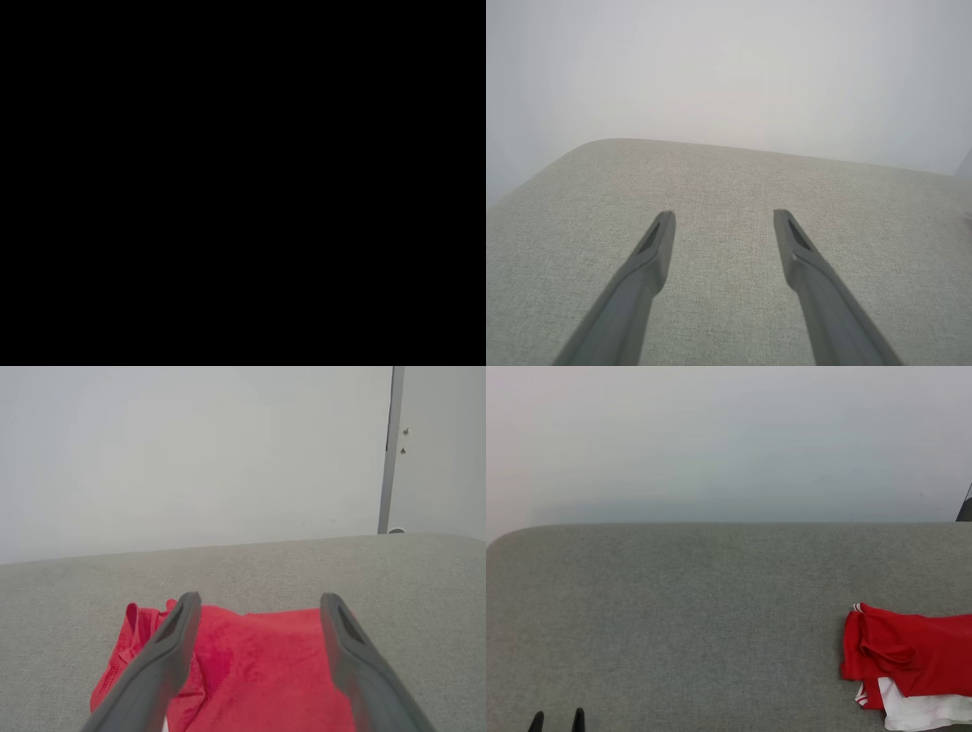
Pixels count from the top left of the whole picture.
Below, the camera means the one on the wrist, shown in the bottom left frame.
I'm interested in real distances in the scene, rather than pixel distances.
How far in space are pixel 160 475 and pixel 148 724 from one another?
642mm

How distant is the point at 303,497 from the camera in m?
0.646

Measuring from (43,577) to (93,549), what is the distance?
0.264 metres

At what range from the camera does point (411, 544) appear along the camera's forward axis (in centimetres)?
43.7

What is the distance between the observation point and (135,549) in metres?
0.752

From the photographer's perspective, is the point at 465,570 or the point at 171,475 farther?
the point at 171,475

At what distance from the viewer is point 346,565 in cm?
40.5

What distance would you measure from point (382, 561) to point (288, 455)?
30.7 cm

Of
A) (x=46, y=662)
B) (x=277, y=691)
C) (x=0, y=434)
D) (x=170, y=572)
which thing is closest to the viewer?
(x=277, y=691)

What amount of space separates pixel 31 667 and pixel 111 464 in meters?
0.451

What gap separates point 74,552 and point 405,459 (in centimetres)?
80.3

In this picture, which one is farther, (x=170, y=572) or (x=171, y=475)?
(x=171, y=475)

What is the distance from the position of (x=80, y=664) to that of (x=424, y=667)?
0.338 meters

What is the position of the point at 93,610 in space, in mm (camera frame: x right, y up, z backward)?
(-193, -80, -397)

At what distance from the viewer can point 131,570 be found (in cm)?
47.6

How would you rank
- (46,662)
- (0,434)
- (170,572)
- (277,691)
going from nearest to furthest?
(277,691) < (46,662) < (170,572) < (0,434)

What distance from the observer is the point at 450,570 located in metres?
0.371

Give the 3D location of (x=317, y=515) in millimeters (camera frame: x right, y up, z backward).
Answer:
(164, 73, -664)

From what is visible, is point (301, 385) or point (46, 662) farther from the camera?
point (301, 385)

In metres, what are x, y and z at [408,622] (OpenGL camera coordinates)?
(0.170, -0.075, -0.300)

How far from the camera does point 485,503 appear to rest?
2.036 feet

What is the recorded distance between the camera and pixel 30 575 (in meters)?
0.528

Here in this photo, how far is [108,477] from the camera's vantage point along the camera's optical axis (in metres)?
0.671
